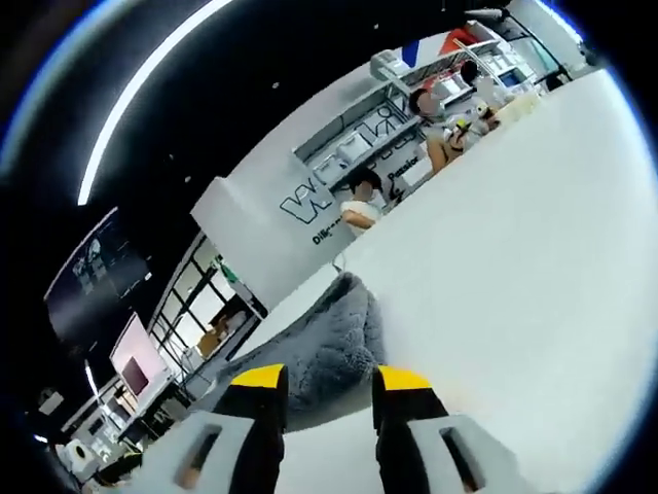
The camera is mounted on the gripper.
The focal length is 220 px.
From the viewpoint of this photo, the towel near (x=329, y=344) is 6.7 in away.
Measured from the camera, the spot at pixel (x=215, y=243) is 116.6 in away.
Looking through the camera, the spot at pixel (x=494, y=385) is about 3.0 in away.
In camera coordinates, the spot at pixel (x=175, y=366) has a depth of 170.2 in.
